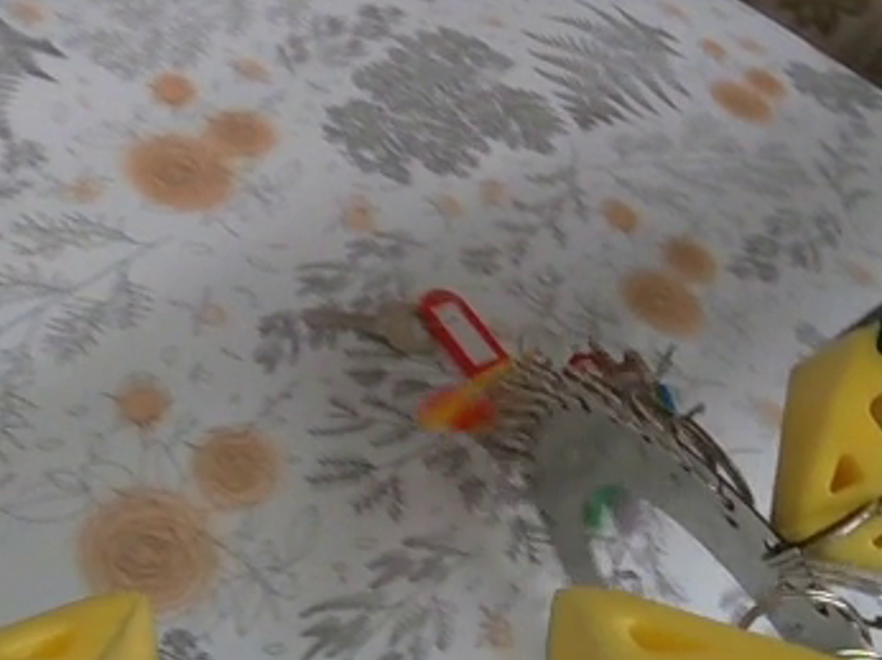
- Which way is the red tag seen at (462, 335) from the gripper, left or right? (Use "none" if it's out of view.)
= right
